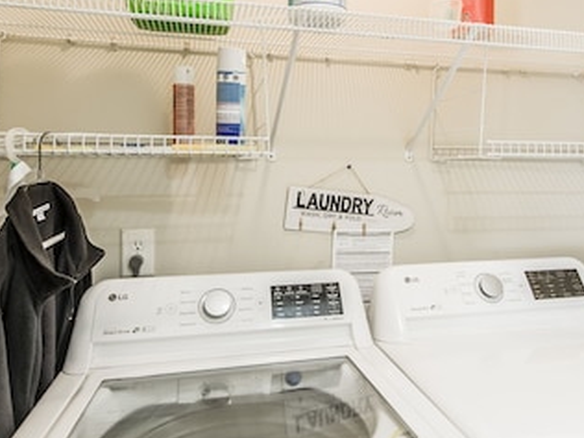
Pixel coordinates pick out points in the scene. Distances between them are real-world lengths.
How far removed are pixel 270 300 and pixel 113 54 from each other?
76cm

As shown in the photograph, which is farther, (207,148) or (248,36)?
(248,36)

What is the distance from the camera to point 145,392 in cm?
115

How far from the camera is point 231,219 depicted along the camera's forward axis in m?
1.50

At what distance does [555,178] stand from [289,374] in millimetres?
1124

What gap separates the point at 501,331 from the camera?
136cm

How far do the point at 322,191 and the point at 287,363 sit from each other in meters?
0.52

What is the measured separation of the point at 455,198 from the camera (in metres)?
1.62

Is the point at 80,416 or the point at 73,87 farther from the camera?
the point at 73,87

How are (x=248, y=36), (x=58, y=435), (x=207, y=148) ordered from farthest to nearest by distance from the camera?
(x=248, y=36) → (x=207, y=148) → (x=58, y=435)

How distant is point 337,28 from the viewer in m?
1.19

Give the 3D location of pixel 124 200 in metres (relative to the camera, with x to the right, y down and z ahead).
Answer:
(-0.43, -0.05, 1.44)

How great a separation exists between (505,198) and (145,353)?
1.16m

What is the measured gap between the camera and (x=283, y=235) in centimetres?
153

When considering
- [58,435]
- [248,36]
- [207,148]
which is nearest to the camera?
[58,435]

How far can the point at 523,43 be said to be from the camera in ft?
4.71

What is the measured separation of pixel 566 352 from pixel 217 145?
0.95 meters

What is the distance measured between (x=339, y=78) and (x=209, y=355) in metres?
0.83

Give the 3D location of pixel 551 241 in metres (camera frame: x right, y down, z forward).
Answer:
(0.88, 0.07, 1.71)

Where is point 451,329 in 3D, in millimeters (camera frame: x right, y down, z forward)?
(412, 279, 1345)

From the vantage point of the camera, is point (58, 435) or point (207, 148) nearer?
point (58, 435)

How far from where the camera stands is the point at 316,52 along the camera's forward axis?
1496 mm

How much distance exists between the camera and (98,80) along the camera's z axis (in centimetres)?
140
